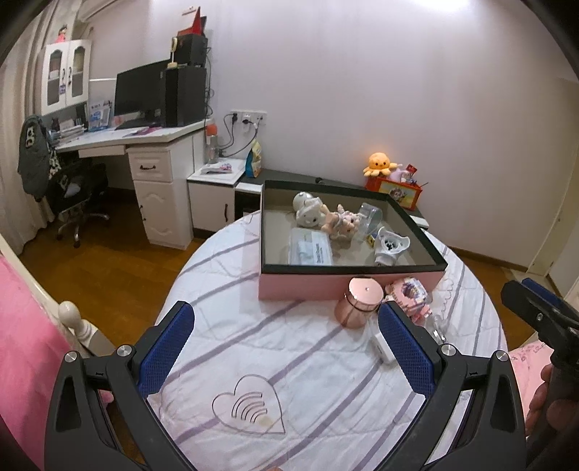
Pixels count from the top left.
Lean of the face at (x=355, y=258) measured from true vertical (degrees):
89
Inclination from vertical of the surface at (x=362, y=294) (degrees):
86
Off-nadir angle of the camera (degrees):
54
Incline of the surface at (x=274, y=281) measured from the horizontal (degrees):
88
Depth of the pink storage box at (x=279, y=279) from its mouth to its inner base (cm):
5
